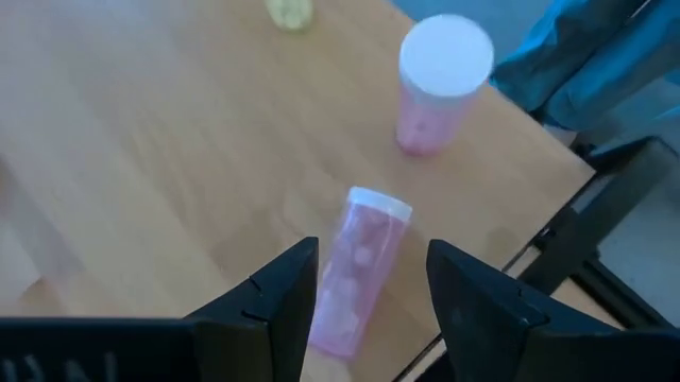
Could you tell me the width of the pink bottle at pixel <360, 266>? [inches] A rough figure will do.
1 inch.
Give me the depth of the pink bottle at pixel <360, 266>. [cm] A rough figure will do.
14 centimeters.
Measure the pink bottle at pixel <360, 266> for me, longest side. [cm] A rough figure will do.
7 centimeters.
